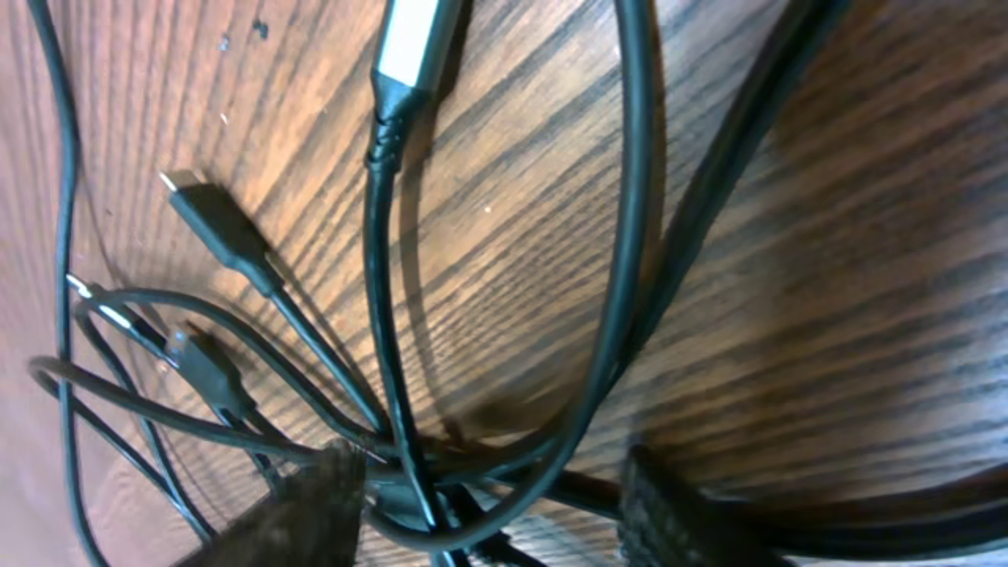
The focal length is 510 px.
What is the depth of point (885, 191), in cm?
6.3
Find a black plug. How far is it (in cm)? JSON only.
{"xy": [208, 210], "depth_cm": 12.9}
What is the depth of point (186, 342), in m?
0.175
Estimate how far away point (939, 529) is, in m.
0.073
